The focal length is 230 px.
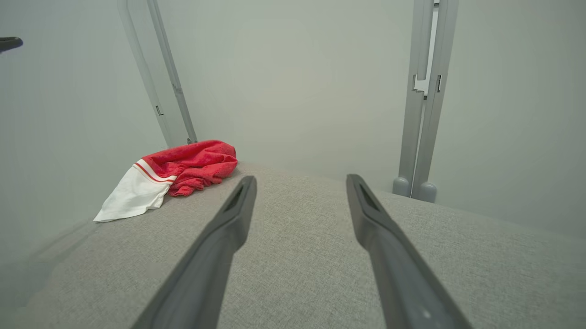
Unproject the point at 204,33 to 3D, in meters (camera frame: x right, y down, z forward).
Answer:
(-0.333, -0.489, 0.839)

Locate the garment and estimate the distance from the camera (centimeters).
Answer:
[192,162], 43.4 centimeters

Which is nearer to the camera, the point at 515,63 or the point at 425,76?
the point at 515,63

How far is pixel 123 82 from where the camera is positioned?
73.3 cm

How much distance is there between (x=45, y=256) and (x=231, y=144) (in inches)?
29.52

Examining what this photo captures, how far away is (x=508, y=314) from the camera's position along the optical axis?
0.165 m

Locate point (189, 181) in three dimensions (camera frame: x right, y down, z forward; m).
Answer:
(-0.179, 0.032, 0.391)

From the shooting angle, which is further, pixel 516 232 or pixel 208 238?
pixel 516 232

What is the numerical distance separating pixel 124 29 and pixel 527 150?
1.126m

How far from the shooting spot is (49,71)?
1.949 ft

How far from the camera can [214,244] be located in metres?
0.072

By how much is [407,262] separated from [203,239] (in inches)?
2.48

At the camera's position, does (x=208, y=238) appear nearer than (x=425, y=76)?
Yes

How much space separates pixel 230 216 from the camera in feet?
0.272

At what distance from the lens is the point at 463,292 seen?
0.186 metres

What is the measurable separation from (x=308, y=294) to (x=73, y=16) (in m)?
0.931

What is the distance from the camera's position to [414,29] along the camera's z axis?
0.470 meters

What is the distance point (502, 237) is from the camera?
0.792 feet
